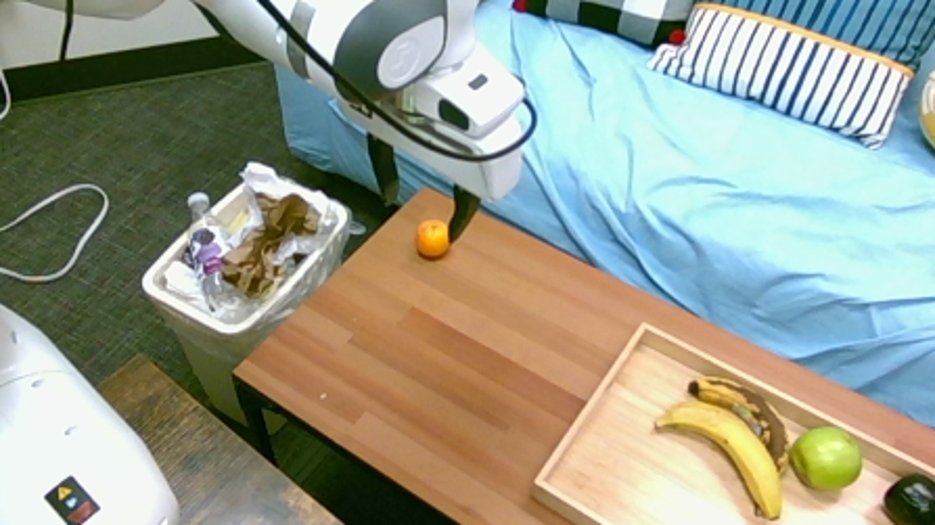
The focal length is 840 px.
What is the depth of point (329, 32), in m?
0.598
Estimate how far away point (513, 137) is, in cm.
73.4
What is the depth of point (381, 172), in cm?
87.6
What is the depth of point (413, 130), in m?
0.786
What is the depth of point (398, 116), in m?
0.788
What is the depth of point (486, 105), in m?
0.705
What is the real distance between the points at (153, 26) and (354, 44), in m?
0.196
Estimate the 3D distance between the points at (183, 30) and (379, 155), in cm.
43.6
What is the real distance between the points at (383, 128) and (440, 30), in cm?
20.6
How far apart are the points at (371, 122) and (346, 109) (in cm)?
3.3
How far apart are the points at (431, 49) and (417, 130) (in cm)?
16.3
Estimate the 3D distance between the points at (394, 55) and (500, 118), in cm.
14.5
